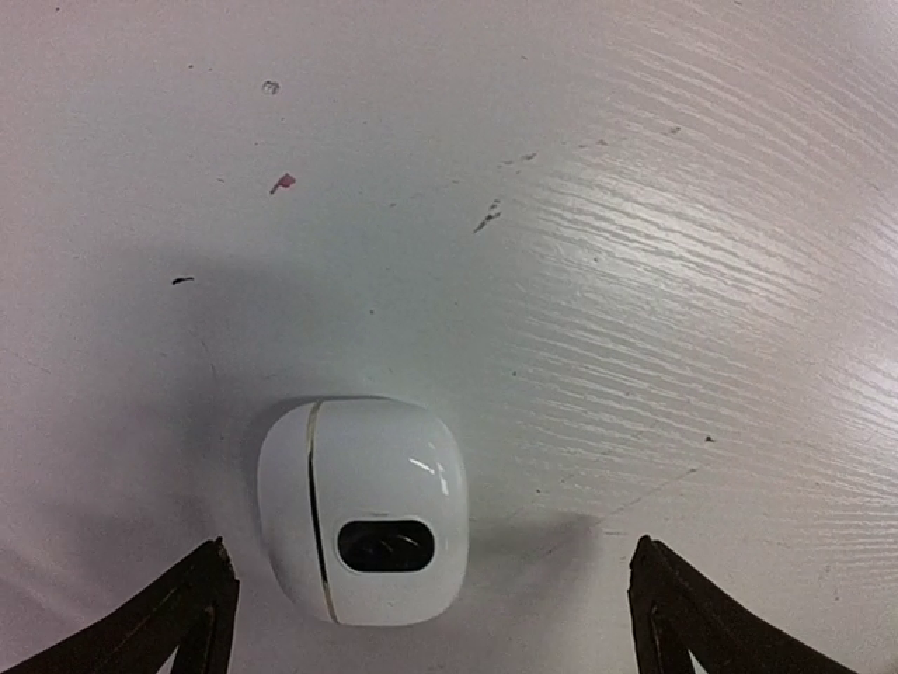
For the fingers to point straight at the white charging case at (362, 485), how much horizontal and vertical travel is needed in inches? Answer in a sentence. The offset is 0.6 inches to the left and 0.8 inches up.
